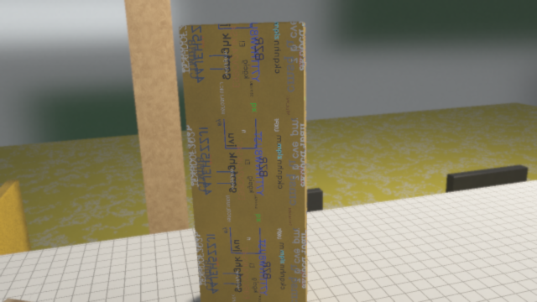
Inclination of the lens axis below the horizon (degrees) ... 15
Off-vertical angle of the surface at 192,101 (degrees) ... 0
